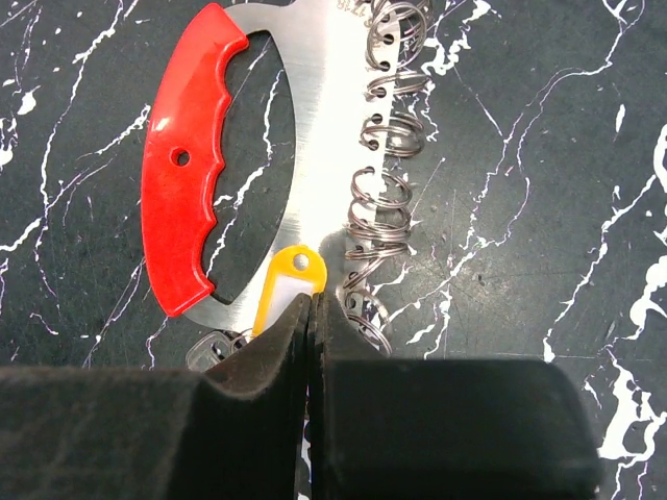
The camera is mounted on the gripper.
Q1. Which of the red grip seen at (x=189, y=156) or the yellow key tag seen at (x=283, y=286) leaves more empty space between itself and the top of the image?
A1. The yellow key tag.

Q2. If the red grip seen at (x=189, y=156) is the target, is a rightward correction in the camera view the wrong move?
A2. Yes.

Q3. If this image loads line by line from the top down, which of the yellow key tag seen at (x=283, y=286) or the red grip seen at (x=189, y=156) appears on screen first?
A3. The red grip.

